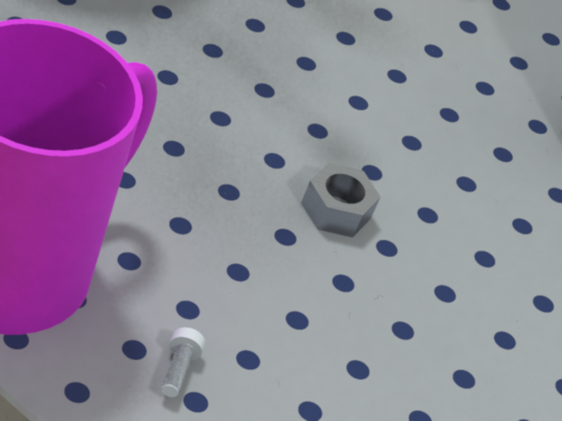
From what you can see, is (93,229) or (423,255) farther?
(423,255)

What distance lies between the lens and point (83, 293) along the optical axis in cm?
76.7

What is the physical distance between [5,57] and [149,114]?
7.7cm

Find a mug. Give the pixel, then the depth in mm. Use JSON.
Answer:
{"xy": [55, 188], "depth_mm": 688}

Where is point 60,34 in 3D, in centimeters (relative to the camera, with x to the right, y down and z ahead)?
(-9.5, -7.6, 72.9)

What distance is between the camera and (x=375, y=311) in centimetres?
82.2

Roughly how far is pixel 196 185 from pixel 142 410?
0.146 metres

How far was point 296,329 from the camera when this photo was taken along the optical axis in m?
0.800

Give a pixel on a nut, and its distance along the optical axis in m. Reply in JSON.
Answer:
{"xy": [345, 189], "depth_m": 0.865}

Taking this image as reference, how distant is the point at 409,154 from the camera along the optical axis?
908mm

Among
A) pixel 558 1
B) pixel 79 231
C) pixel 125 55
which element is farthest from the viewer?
pixel 558 1

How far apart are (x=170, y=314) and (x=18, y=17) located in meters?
0.208

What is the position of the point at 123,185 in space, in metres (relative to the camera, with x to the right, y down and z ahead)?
(-0.077, -0.012, 0.834)

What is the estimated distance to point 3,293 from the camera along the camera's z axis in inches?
28.78

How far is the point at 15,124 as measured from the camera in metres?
0.766

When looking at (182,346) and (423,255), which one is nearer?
(182,346)

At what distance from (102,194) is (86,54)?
66 millimetres

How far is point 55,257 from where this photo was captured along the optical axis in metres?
0.721

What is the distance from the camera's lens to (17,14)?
35.44 inches
